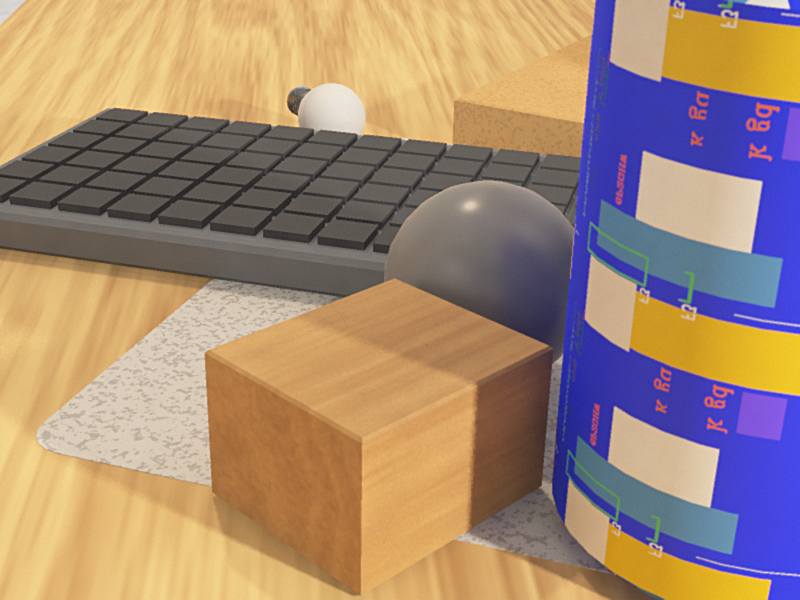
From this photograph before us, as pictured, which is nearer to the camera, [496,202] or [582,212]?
[582,212]

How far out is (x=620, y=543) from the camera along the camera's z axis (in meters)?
0.245

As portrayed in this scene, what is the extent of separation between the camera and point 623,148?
219 mm

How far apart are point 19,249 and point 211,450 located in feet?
0.554

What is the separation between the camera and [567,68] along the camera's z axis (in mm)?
557

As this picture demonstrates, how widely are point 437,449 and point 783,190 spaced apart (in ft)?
0.301

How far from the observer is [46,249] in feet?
1.332

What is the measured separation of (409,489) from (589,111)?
8.6cm

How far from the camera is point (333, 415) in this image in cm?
24.0

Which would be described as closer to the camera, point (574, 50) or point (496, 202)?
point (496, 202)

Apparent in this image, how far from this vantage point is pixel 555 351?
31.2 centimetres

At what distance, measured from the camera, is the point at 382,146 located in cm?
47.3

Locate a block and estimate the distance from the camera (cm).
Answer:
(377,427), 23.6 cm

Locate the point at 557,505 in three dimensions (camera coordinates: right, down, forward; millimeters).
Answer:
(36, 47, 268)

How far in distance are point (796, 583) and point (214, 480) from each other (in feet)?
0.430

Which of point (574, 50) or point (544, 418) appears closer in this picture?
point (544, 418)

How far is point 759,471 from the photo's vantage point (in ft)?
0.726

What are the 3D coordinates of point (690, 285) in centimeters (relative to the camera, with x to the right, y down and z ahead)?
(5.3, -0.3, 21.4)
